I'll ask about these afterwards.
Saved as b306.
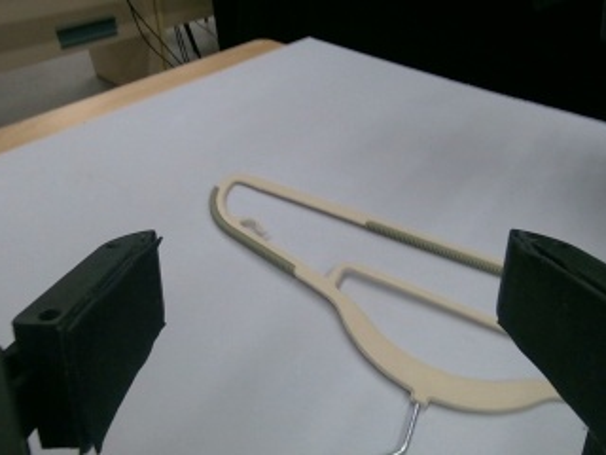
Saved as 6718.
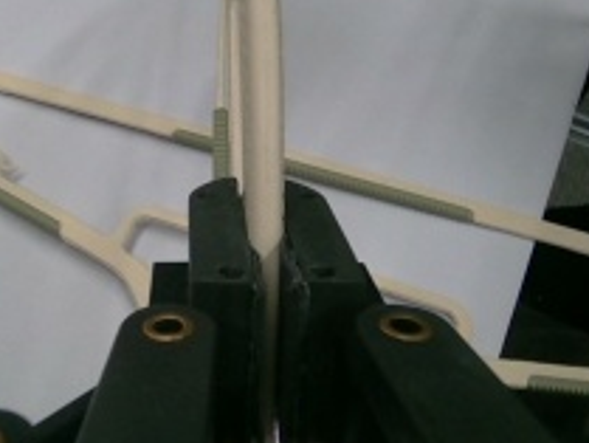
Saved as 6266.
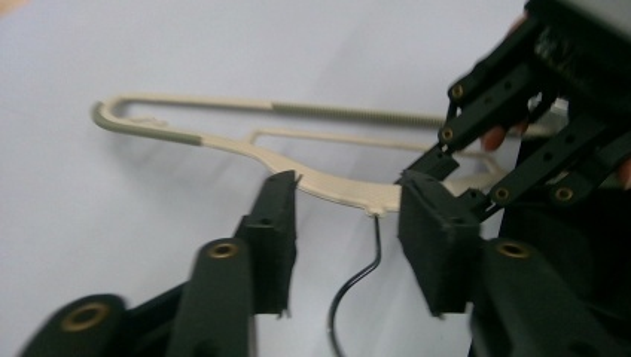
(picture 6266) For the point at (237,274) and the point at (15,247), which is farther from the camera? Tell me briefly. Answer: Probably the point at (15,247).
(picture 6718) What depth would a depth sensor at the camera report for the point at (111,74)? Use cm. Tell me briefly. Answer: 32.9 cm.
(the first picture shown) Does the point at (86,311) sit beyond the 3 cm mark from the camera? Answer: yes
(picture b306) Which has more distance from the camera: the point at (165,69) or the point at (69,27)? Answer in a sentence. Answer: The point at (165,69) lies farther out.
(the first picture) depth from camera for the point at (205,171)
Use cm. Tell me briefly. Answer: Approximately 37.9 cm.
